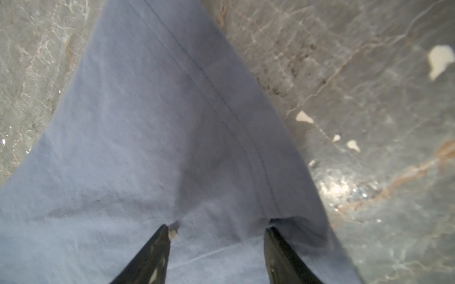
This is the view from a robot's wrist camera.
fingers -> the cloth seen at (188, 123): lateral, vertical, depth? Reply in plain English. Estimate: 0.017 m to the left, 0.054 m up and 0.027 m forward.
